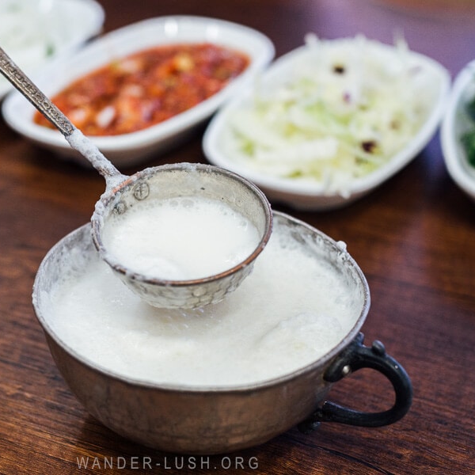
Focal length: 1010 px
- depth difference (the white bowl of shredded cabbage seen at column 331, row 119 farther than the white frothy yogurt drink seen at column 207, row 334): 6.9 in
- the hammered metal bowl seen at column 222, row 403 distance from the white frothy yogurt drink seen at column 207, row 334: 1.7 in
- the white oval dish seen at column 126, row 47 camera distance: 27.0 in
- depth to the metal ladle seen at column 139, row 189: 15.9 in
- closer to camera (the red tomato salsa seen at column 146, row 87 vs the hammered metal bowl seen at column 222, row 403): The hammered metal bowl
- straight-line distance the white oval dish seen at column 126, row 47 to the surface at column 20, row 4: 4.5 in
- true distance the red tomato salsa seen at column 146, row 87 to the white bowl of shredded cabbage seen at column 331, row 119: 5.1 in
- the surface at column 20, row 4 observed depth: 29.6 in
